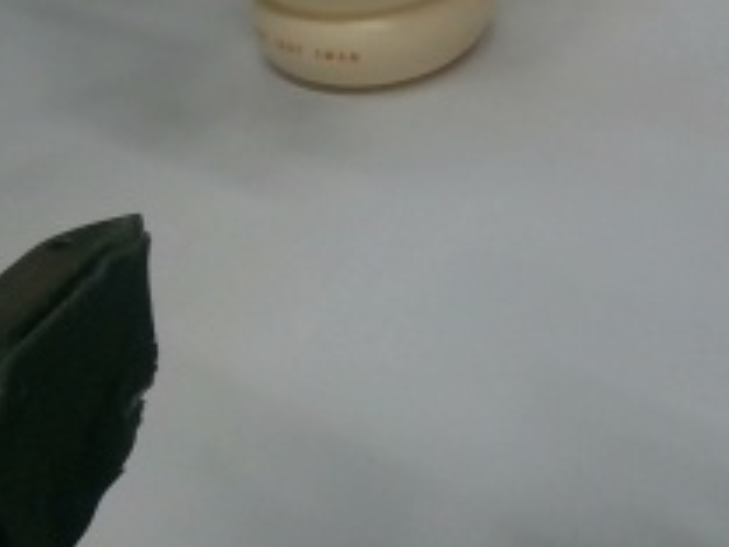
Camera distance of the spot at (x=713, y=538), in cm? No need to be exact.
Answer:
Its depth is about 16 centimeters.
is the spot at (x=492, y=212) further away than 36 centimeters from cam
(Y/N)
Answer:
N.
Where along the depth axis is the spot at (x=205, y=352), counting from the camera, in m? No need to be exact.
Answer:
Maybe 0.22 meters.
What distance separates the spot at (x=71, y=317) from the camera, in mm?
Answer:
Maybe 75 millimeters.
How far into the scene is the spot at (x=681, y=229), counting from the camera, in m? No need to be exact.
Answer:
I'd estimate 0.23 meters.
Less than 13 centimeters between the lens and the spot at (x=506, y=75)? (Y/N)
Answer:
N.
